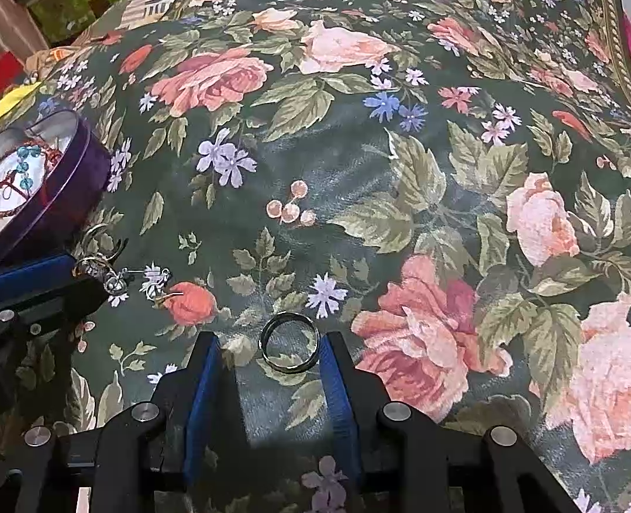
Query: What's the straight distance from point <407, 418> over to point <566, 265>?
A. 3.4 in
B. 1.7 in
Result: A. 3.4 in
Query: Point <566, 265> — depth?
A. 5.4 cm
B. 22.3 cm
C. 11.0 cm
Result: C. 11.0 cm
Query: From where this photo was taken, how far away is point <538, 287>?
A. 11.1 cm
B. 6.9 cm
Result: A. 11.1 cm
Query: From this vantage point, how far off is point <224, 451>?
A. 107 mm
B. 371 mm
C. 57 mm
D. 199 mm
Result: A. 107 mm
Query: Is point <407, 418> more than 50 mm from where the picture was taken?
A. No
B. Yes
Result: B. Yes
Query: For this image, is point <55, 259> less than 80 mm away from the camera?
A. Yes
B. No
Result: B. No
